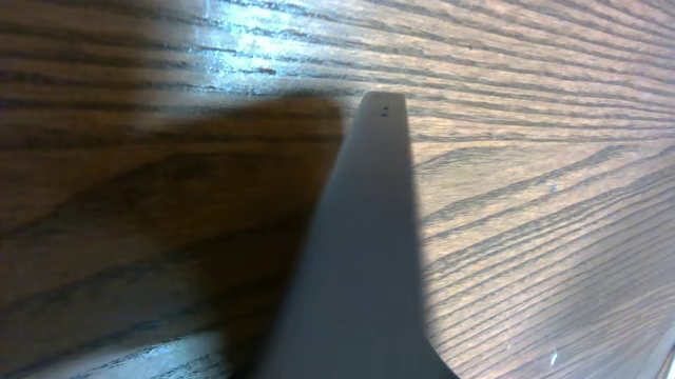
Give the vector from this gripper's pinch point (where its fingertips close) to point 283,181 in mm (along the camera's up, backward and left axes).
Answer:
(36, 11, 13)

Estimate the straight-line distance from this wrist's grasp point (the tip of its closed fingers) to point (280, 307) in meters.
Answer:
0.02

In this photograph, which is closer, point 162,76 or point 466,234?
point 162,76

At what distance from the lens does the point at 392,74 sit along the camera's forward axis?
89 mm

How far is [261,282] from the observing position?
0.09 metres

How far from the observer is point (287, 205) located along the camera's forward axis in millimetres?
87

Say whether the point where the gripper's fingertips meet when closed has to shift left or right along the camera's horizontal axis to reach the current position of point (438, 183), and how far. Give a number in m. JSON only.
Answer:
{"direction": "right", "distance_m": 0.033}

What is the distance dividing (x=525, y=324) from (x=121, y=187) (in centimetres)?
19.4

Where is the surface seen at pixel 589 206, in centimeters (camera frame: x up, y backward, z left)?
(-0.8, -16.9, -12.5)

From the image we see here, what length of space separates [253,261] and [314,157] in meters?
0.03

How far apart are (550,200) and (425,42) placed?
0.330 feet

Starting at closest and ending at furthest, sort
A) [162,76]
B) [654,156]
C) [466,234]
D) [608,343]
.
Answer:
[162,76] → [466,234] → [654,156] → [608,343]

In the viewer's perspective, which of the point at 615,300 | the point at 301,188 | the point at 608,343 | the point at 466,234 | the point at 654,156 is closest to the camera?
the point at 301,188

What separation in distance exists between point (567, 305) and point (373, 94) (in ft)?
0.63

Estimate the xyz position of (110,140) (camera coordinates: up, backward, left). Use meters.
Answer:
(0.009, -0.064, 0.043)

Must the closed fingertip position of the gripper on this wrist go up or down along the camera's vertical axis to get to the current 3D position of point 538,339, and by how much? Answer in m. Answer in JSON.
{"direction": "down", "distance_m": 0.052}

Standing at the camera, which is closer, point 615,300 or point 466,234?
point 466,234

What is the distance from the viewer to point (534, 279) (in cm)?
16.7

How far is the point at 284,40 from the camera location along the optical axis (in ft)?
0.24

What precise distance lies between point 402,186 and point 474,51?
5.9 centimetres

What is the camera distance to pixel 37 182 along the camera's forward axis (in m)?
0.06

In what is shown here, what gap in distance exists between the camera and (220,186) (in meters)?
0.08

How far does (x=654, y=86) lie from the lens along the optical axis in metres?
0.16

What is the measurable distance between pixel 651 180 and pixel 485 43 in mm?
171

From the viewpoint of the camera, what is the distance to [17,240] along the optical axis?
0.206ft

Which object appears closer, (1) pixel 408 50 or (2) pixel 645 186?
(1) pixel 408 50

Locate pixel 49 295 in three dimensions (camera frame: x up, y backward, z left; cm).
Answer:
(-2.1, -6.8, 5.8)
